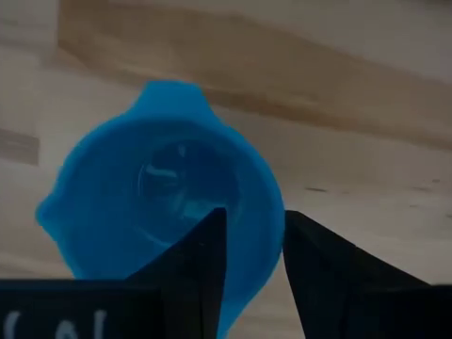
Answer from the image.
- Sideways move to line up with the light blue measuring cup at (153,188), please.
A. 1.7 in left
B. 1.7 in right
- A
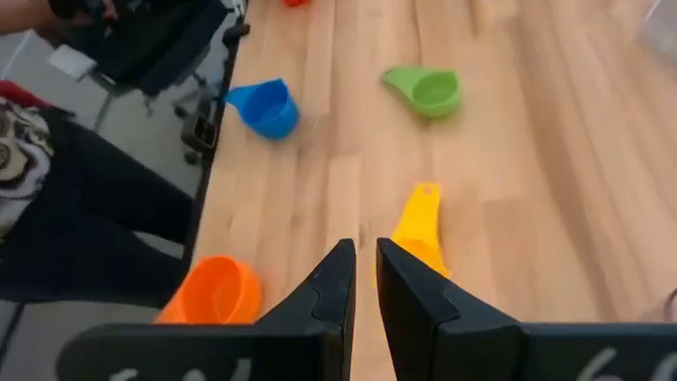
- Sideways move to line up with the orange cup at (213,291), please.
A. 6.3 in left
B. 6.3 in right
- A
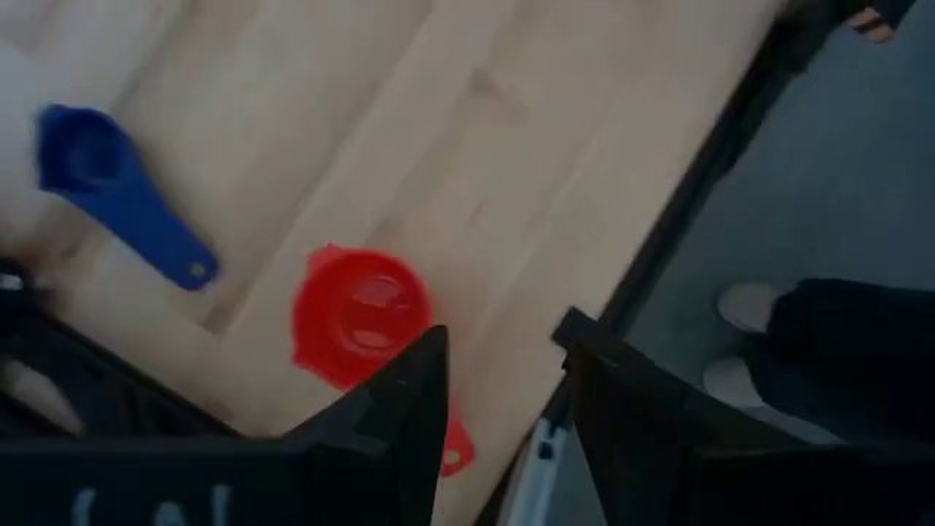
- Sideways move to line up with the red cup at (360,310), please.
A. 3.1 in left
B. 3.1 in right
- A
